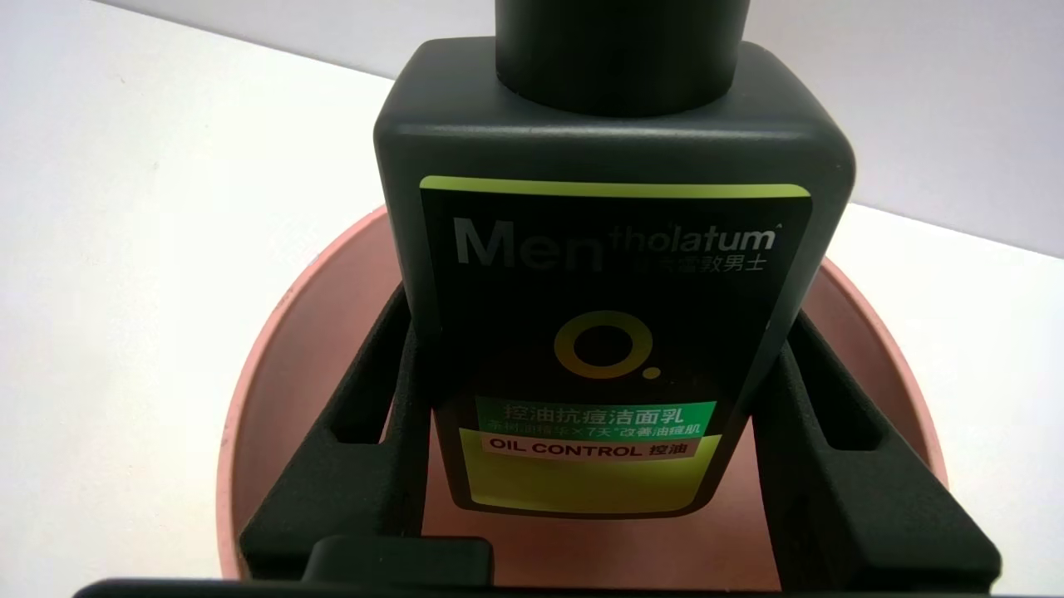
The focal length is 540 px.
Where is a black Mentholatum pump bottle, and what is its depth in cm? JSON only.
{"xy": [615, 156], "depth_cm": 6.5}
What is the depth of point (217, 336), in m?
0.22
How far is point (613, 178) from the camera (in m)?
0.07
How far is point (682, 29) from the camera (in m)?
0.06
